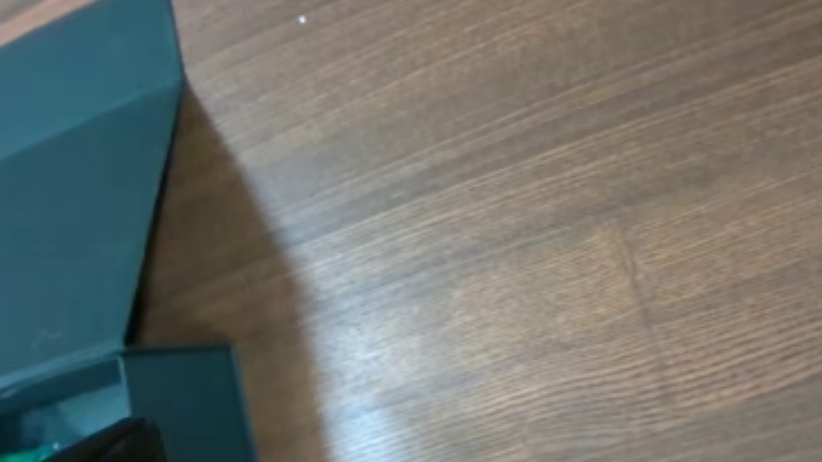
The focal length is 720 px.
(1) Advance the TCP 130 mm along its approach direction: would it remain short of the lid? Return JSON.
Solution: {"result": true}
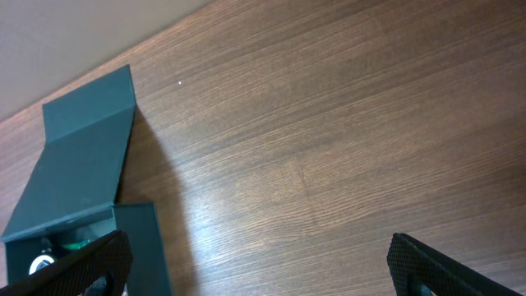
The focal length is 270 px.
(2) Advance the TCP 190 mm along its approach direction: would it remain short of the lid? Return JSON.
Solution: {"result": true}
